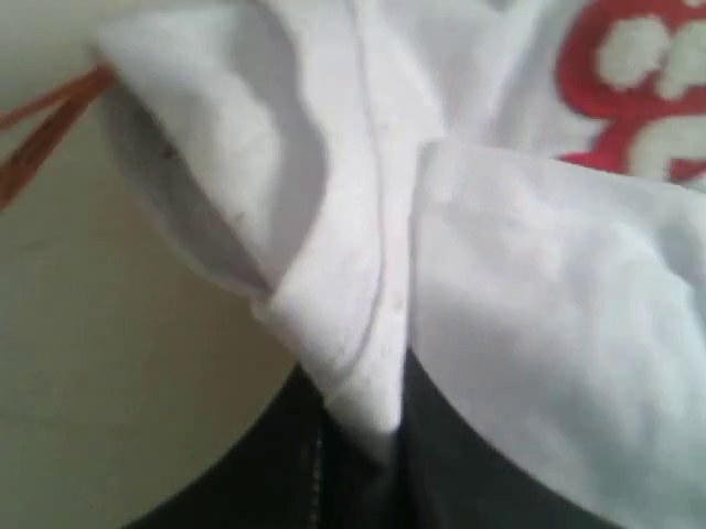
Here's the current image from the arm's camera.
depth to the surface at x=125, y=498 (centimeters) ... 15.0
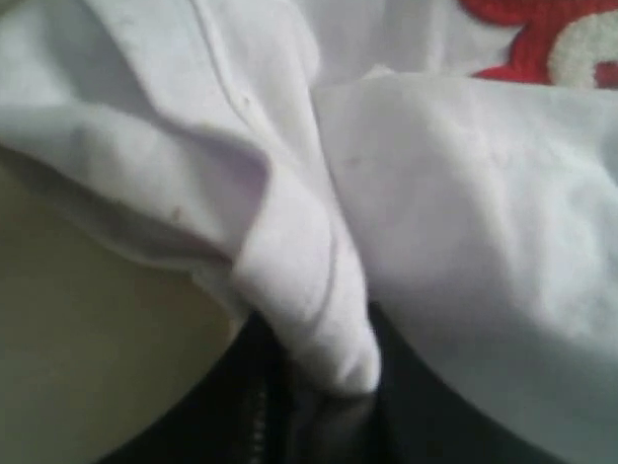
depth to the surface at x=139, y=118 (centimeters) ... 12.7
